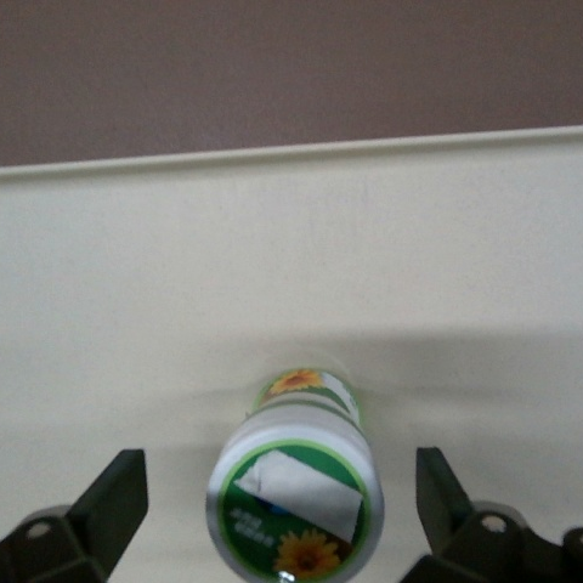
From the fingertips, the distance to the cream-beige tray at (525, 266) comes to 0.14 m.
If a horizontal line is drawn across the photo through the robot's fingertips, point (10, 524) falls below it.
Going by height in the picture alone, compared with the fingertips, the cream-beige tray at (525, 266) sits higher.
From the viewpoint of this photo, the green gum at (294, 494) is 0.14 m away.
